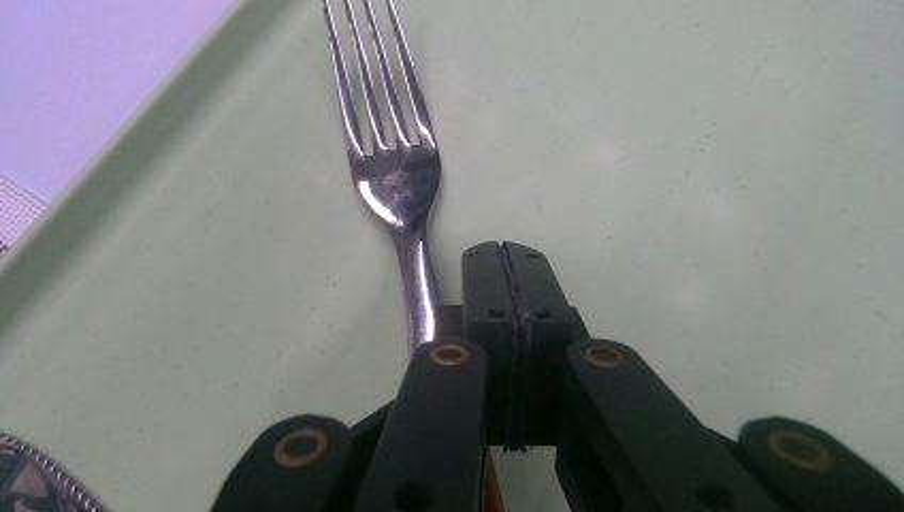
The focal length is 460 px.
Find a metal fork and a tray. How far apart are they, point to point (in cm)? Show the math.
Metal fork: at (393, 158), depth ≈ 12.9 cm
Tray: at (670, 135), depth ≈ 12.9 cm
Difference in the image plane ≈ 7.8 cm
Depth difference = 12.9 - 12.9 = 0.0 cm
Straight-line distance = √(difference in the image plane² + depth difference²) = √(7.8² + 0.0²) = 7.8 cm
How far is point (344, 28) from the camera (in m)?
0.143
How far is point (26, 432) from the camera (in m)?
0.112
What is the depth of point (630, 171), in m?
0.126
